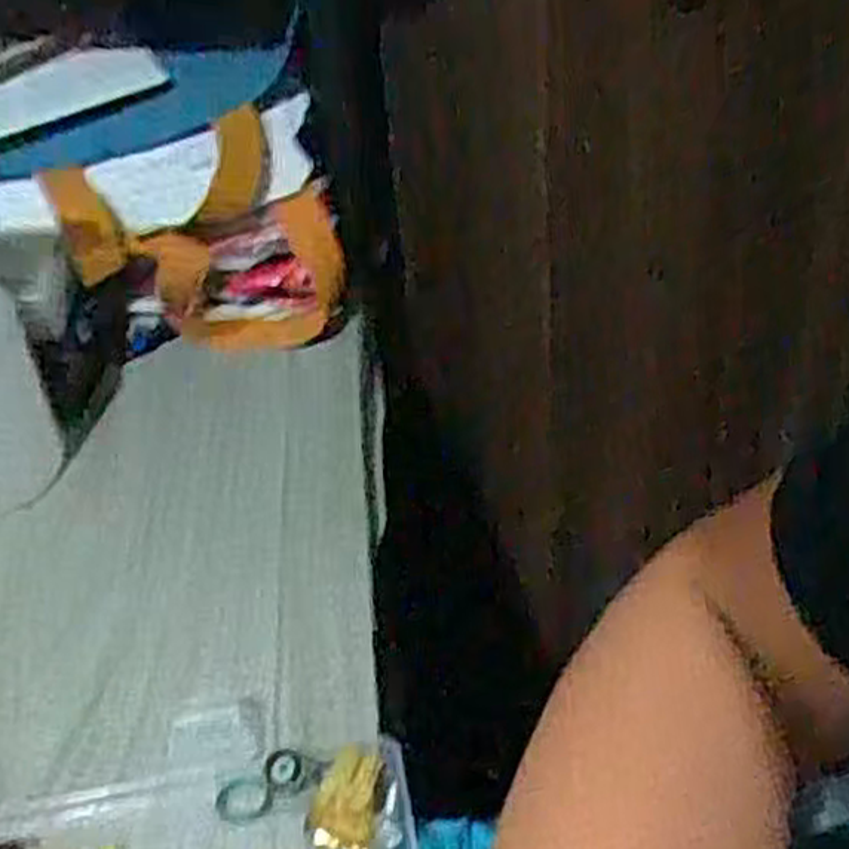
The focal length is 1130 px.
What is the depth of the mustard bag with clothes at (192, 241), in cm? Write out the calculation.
Edge pixels: (80, 282), (329, 199)
Actual size ≈ 14.0 cm
Apparent size = √((329 − 80)² + (282 − 199)²) = 262 px
Depth = focal length × actual size / apparent size = 1130 × 14.0 / 262 = 60.4 cm
